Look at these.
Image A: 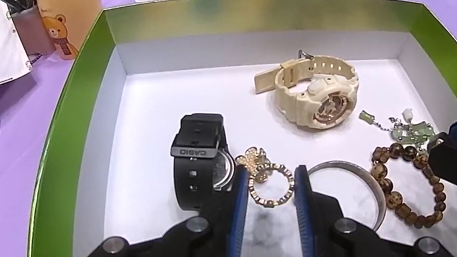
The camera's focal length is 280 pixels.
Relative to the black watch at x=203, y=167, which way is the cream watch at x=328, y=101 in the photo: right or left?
right
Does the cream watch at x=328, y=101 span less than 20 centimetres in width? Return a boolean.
true
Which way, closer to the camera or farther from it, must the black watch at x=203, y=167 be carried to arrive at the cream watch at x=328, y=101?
farther
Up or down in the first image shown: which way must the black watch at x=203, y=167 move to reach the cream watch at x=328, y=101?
up
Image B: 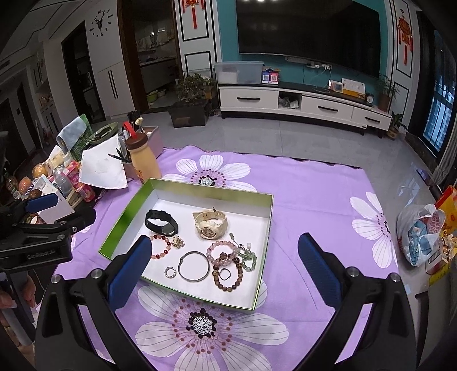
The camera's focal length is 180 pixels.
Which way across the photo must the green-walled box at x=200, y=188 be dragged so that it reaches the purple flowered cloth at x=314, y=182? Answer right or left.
right
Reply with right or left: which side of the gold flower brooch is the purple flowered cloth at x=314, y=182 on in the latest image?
right
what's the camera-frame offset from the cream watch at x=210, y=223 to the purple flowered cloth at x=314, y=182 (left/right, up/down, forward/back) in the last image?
26.7 centimetres right, 7.7 centimetres up and 11.6 centimetres forward
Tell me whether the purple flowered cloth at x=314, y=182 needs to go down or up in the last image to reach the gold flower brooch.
down
